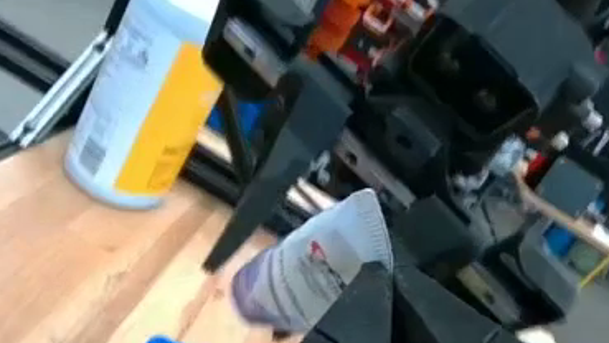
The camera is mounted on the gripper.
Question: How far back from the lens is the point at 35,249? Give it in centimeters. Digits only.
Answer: 43.8

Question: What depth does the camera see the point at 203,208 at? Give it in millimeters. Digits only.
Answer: 620

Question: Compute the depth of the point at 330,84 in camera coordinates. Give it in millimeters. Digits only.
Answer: 201

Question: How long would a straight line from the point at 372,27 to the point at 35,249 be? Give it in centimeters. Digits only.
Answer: 222.2

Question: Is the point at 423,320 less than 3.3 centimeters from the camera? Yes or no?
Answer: No

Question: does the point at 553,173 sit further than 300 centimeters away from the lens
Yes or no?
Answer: No

